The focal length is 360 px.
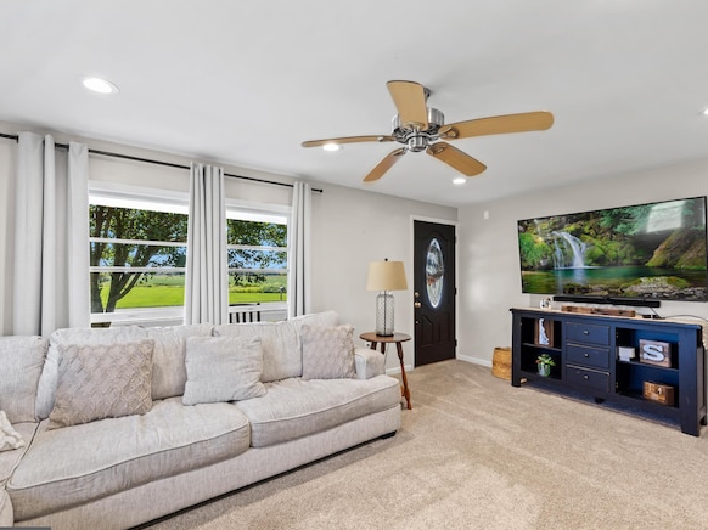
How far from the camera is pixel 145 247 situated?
313 centimetres

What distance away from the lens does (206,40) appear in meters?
1.66

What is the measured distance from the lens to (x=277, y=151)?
3.15 meters

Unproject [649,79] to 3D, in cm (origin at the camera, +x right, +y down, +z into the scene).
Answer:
(160, -101, 200)

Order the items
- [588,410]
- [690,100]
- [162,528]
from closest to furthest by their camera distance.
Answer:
[162,528], [690,100], [588,410]

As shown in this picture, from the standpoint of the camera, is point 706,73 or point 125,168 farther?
point 125,168

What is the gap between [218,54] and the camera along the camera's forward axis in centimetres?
176

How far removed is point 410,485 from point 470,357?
3.44 meters

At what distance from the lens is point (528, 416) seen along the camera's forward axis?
11.2ft

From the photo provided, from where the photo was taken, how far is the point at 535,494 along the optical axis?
7.21 feet

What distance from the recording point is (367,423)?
275cm

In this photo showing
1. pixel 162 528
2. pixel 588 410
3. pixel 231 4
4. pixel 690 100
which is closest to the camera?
pixel 231 4

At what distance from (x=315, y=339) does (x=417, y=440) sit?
1153 mm

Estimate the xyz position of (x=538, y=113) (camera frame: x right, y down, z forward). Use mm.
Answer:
(821, -676, 1627)

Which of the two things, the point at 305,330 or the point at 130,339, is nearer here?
the point at 130,339

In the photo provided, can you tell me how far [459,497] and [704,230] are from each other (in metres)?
3.23

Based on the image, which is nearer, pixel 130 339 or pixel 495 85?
pixel 495 85

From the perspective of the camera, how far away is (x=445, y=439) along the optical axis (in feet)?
9.52

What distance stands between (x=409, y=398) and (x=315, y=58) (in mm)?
2973

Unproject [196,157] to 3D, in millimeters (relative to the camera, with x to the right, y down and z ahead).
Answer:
(-1468, -999, 3302)

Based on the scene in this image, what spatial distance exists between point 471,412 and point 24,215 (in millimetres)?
3983

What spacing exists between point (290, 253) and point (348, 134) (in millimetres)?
1508

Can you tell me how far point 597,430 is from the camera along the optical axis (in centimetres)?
311
